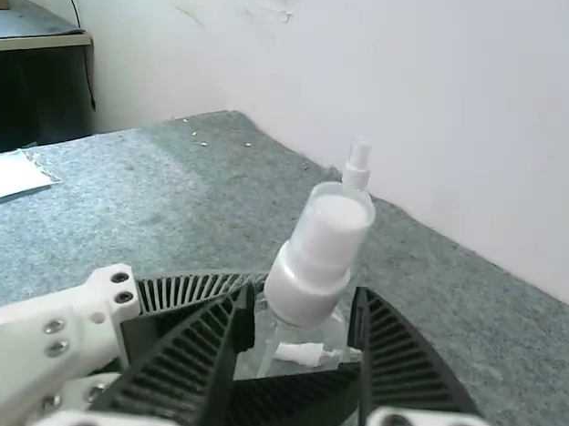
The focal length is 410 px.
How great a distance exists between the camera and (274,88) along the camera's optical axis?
1.918 feet

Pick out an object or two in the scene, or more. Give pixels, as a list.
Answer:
- bottle (294, 346)

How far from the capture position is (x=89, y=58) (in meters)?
1.074

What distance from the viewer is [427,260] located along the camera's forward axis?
411mm

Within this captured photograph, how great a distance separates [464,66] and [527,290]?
219 mm

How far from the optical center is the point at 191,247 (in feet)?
1.307

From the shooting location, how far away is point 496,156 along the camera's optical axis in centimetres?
39.3

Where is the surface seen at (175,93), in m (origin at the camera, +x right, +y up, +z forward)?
(-0.211, 0.232, 0.797)

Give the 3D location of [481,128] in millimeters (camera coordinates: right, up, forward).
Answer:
(187, 80, 395)

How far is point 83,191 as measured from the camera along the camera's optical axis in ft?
1.492

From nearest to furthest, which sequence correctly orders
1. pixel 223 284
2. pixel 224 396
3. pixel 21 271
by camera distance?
1. pixel 224 396
2. pixel 223 284
3. pixel 21 271

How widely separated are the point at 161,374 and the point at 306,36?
19.52 inches

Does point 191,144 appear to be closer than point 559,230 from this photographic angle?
No

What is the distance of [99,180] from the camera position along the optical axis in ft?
1.553

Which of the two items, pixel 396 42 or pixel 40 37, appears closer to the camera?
pixel 396 42

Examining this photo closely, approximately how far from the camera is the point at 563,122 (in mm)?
341

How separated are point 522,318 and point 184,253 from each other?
30.8 centimetres

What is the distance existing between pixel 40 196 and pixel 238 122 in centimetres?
28.3
